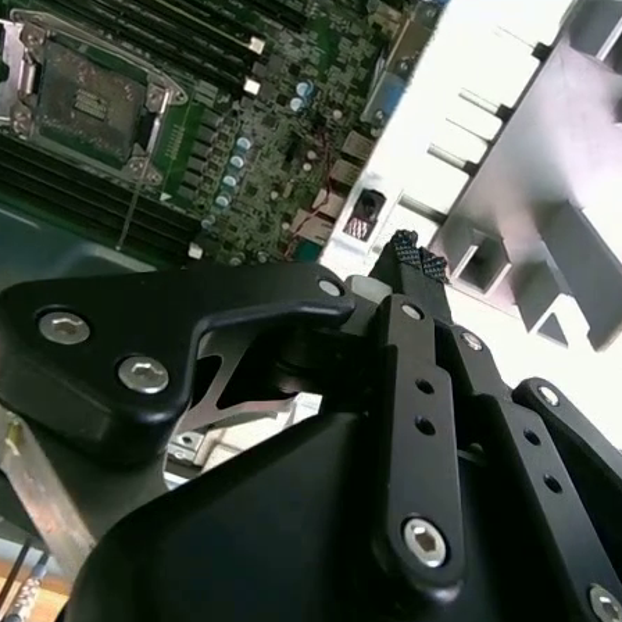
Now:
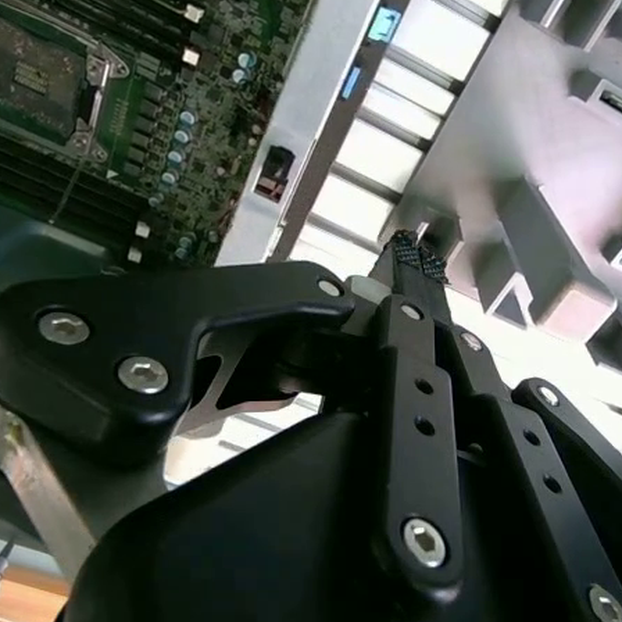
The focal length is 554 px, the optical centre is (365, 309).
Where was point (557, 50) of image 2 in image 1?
[606, 79]
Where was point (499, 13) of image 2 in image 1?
[549, 43]
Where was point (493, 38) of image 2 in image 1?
[543, 66]
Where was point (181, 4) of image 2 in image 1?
[245, 37]
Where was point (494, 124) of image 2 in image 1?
[541, 149]
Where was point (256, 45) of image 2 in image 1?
[313, 74]
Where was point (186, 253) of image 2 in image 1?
hidden
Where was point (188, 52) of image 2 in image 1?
[249, 81]
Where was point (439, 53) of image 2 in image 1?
[489, 81]
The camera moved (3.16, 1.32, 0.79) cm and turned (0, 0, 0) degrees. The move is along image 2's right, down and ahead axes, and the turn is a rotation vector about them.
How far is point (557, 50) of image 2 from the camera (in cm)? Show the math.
Match in image 1: (606, 79)
Lens distortion: small
Without the rotation = (606, 79) rotated by (0, 0, 0) degrees = (606, 79)
Disparity in x = 606 − 557 = 49 px
Pixels from centre = 606 − 365 = 241 px
Depth = (focal length × move right − pixels from centre × move ahead) ÷ disparity = (554 × 3.16 − 241 × 0.79) ÷ 49 = (1750.64 − 190.39) ÷ 49 = 1560.25 ÷ 49 = 31.8 cm
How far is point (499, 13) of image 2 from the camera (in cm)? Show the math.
Match in image 1: (549, 43)
Lens distortion: small
Without the rotation = (549, 43) rotated by (0, 0, 0) degrees = (549, 43)
Disparity in x = 549 − 499 = 50 px
Pixels from centre = 549 − 365 = 184 px
Depth = (focal length × move right − pixels from centre × move ahead) ÷ disparity = (554 × 3.16 − 184 × 0.79) ÷ 50 = (1750.64 − 145.36) ÷ 50 = 1605.28 ÷ 50 = 32.1 cm
